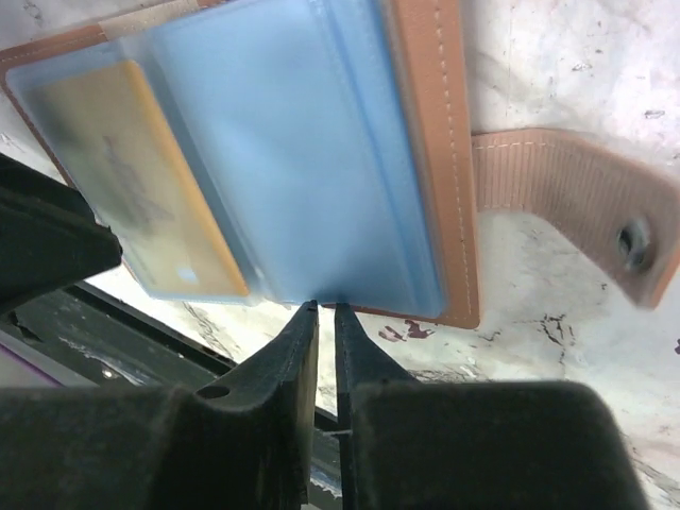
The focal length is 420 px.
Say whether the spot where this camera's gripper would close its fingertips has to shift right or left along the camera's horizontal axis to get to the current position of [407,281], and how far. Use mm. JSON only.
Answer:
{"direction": "right", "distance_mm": 25}

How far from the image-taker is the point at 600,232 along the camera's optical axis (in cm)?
9.6

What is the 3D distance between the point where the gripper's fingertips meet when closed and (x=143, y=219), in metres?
0.075

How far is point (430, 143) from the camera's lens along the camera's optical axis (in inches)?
3.72

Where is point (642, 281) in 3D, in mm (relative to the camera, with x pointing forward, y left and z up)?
(94, -68, -5)

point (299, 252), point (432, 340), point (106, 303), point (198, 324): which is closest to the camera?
point (299, 252)

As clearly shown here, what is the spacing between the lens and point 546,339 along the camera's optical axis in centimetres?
13.1

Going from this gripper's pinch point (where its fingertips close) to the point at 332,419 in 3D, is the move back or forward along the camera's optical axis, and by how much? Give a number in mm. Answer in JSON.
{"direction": "forward", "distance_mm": 86}

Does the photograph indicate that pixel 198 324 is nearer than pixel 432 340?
No

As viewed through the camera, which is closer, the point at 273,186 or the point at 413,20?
the point at 413,20

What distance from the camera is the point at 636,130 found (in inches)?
3.36

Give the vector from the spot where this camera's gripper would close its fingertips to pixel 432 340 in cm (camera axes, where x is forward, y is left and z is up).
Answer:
(0.3, -3.9, -1.1)

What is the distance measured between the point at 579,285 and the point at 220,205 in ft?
0.357

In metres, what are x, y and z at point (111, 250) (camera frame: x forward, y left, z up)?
(0.141, 0.079, 0.003)

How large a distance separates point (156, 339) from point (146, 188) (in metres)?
0.150

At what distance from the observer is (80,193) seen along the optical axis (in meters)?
0.161

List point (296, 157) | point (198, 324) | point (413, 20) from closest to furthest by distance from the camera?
point (413, 20) → point (296, 157) → point (198, 324)

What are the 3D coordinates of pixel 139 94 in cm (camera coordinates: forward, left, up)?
(11.7, 5.8, 4.6)

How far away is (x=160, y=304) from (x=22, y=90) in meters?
0.116

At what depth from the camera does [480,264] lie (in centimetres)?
12.2

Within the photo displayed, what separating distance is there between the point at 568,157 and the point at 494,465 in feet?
0.274

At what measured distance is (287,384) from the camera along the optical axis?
0.085 m

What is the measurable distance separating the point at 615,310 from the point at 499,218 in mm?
43

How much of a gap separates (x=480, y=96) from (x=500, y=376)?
0.102 m

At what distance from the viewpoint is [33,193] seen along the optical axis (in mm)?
149

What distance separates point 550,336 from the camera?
0.424 feet

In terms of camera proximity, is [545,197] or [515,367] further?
[515,367]
